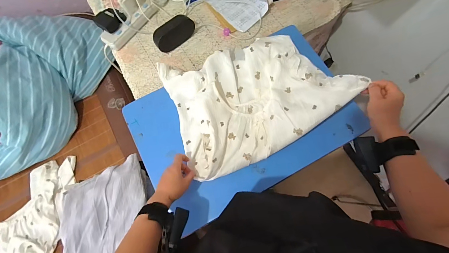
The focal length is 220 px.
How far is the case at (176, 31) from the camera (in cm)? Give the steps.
Edge pixels: (156, 45), (192, 20)
True size ≈ 14.0 cm
Size in pixels = √((192 − 156)² + (45 − 20)²) = 44 px
Distance = focal length × true size / size in pixels = 220 × 14.0 / 44 = 70.0 cm
